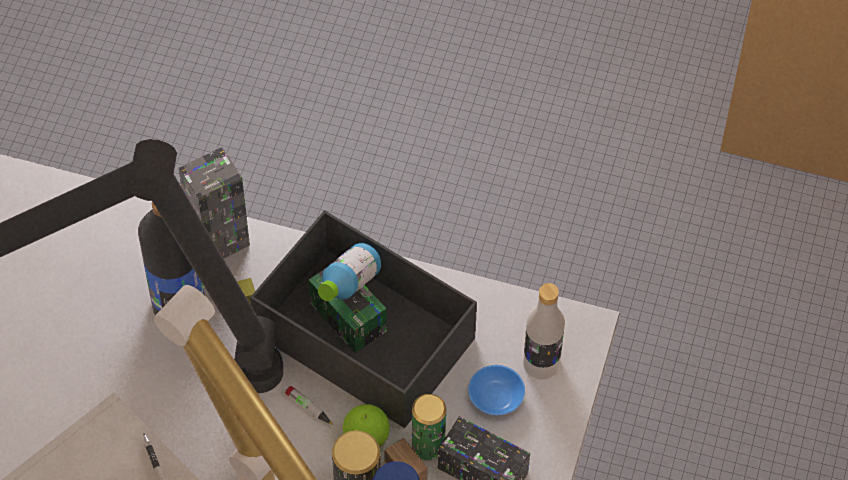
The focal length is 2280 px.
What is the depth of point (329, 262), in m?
3.786
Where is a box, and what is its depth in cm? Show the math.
Location: (351, 314)
Opposite edges: (328, 322), (366, 288)
Size in the image = sqrt((366 - 328)**2 + (322 - 288)**2) = 51 px
True size ~ 8.7 cm
Depth = focal length * true size / size in the image = 2280 * 8.7 / 51 = 388.9 cm
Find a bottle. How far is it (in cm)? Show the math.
Location: (349, 272)
Opposite edges: (337, 260), (359, 287)
Size in the image = sqrt((359 - 337)**2 + (287 - 260)**2) = 35 px
True size ~ 5.5 cm
Depth = focal length * true size / size in the image = 2280 * 5.5 / 35 = 358.3 cm
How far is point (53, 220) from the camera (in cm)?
322.1
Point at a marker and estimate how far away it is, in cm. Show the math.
Location: (307, 404)
Opposite edges: (287, 388), (332, 424)
Size in the image = sqrt((332 - 287)**2 + (424 - 388)**2) = 58 px
True size ~ 9.5 cm
Depth = focal length * true size / size in the image = 2280 * 9.5 / 58 = 373.4 cm
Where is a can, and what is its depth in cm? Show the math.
Location: (428, 426)
Opposite edges: (412, 427), (445, 427)
Size in the image = 445 - 412 = 33 px
True size ~ 5.1 cm
Depth = focal length * true size / size in the image = 2280 * 5.1 / 33 = 352.4 cm
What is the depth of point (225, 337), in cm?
371.4
